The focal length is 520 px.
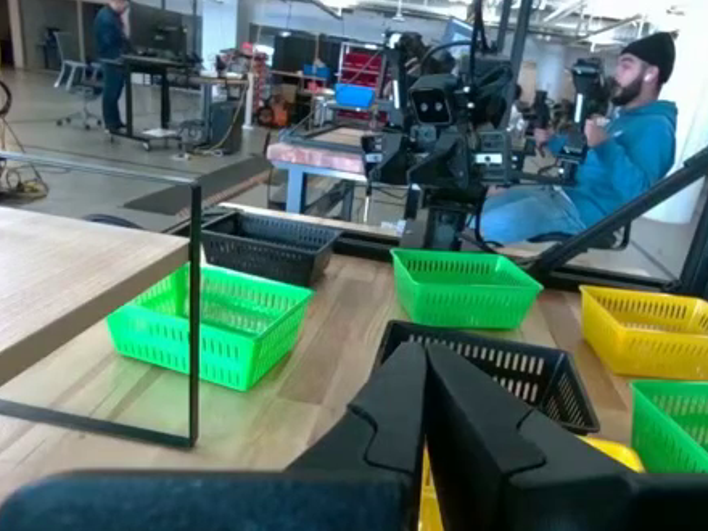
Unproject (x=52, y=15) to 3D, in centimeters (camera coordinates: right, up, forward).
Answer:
(-205.2, 170.7, 370.0)

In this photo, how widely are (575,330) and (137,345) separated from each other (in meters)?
0.475

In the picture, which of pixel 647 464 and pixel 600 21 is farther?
pixel 600 21

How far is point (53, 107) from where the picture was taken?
148.57 inches

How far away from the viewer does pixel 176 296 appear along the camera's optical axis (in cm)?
53.1

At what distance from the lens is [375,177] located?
63.6 cm

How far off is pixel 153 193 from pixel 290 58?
1.308 metres

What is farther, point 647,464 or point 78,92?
point 78,92

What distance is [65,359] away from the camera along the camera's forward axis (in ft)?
1.434

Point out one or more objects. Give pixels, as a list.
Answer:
- seated person (615, 137)

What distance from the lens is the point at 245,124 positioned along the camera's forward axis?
3.810 m

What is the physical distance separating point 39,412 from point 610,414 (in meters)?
0.451

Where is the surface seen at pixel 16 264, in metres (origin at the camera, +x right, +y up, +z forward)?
(-0.152, 0.000, 0.244)

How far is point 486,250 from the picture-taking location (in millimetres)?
766

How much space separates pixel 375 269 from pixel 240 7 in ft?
11.333

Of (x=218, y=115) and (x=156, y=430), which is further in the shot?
(x=218, y=115)

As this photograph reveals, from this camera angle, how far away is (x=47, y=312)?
0.673 ft

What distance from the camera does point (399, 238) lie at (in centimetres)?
83.5
